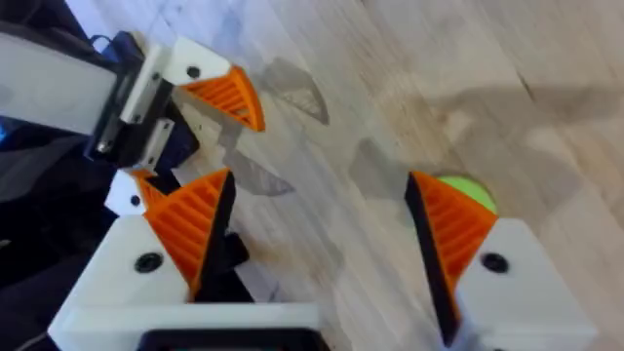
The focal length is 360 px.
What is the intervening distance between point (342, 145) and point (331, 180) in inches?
1.88

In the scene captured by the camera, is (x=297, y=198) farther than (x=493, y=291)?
Yes

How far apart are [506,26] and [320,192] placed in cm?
27.7

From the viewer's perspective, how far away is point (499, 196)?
0.39 meters

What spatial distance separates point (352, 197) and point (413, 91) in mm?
148

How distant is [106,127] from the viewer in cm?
29.8

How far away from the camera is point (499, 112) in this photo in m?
0.38

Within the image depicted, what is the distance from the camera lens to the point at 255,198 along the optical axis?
19.69 inches

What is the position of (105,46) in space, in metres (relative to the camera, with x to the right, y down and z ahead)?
(-0.315, -0.186, 0.533)

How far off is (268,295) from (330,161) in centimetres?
22.8

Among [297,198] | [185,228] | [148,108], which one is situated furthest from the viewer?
[297,198]

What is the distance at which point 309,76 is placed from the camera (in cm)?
44.0

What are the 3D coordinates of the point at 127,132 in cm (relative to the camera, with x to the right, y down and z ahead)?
(-16.7, -3.4, 31.4)

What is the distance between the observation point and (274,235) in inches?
19.72

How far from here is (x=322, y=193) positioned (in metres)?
0.46

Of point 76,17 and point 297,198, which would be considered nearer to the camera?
point 297,198

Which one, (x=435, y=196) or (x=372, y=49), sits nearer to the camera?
(x=435, y=196)

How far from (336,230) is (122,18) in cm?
43.4

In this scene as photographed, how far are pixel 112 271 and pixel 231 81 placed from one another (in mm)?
206

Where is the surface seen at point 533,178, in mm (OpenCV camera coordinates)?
(231, 9, 378)

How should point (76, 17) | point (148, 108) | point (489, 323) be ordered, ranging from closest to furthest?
point (489, 323)
point (148, 108)
point (76, 17)

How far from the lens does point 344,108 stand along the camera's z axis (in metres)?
0.43

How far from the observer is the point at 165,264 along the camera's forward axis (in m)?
0.12
